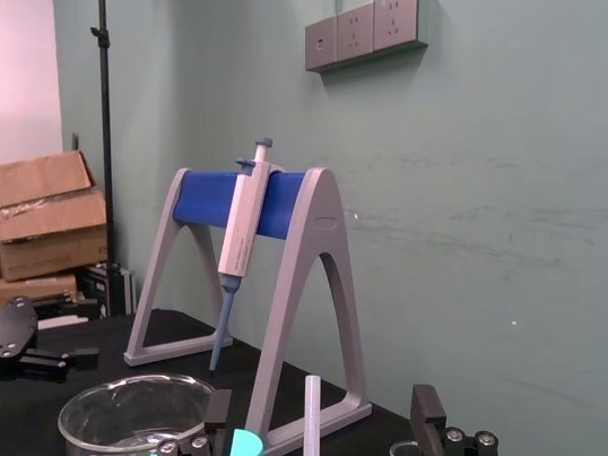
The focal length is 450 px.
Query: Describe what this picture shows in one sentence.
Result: A pipette hangs on a grey and blue stand on a black surface, with a clear glass dish in front, cardboard boxes to the left and a pale green wall behind.
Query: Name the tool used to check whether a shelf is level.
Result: A spirit level
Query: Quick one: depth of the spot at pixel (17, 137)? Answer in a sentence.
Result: The picture puts the spot at pixel (17, 137) at a depth of 91.6 inches.
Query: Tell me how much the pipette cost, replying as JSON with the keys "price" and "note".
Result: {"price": null, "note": "The photo can't show what the pipette cost."}
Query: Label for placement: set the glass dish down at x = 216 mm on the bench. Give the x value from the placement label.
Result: 216 mm
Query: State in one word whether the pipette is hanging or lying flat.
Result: Hanging
